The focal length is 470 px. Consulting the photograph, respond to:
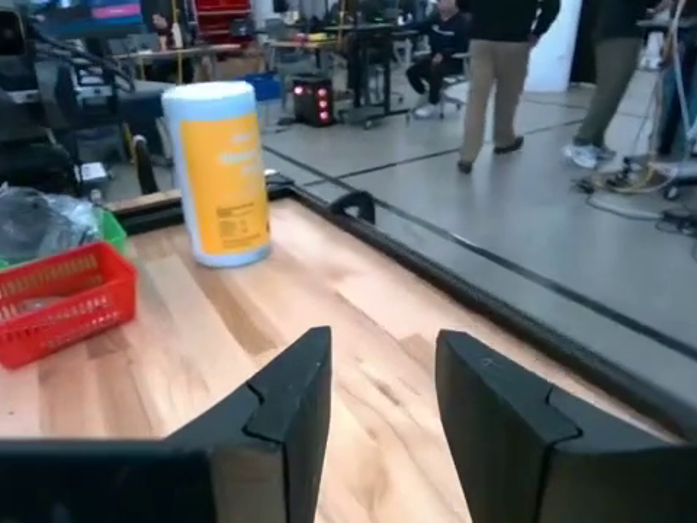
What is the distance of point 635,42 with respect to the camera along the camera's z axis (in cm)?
304.3

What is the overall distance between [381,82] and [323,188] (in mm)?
2478

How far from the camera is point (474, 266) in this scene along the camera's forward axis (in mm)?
2429

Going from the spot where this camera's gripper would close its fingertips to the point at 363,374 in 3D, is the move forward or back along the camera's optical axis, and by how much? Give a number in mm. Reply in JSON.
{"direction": "forward", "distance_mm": 309}

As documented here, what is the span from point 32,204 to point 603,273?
7.888 feet

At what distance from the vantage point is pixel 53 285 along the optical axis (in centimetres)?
52.2

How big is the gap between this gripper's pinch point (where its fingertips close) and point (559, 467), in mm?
55

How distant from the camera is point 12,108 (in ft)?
1.341

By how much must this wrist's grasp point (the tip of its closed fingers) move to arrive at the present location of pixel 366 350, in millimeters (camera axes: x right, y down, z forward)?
(9, 66, 338)

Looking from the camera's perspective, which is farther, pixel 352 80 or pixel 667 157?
pixel 352 80

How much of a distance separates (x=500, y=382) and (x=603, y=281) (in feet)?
8.124

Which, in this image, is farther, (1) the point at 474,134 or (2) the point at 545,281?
(1) the point at 474,134

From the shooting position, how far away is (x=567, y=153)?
159.57 inches

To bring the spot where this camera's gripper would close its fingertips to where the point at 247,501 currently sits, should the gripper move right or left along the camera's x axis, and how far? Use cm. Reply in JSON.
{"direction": "left", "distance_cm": 1.8}

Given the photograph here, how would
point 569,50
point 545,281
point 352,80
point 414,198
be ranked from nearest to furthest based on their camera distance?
point 545,281
point 414,198
point 352,80
point 569,50

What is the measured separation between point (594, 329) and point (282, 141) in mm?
3760

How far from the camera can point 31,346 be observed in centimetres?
43.7

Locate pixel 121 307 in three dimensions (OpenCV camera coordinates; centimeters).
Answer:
(-23.7, 4.8, 48.4)

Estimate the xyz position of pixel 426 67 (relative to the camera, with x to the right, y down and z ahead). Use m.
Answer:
(0.825, -2.062, 5.025)

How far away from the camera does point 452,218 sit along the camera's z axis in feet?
9.803

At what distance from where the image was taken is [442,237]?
274.4 cm

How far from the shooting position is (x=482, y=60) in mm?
3322

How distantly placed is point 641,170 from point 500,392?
13.290 ft

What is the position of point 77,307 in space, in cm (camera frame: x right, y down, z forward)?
(-26.4, 4.5, 45.0)

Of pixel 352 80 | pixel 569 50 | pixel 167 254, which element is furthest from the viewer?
pixel 569 50

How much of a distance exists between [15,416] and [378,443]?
303 mm

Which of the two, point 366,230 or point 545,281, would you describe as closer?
point 366,230
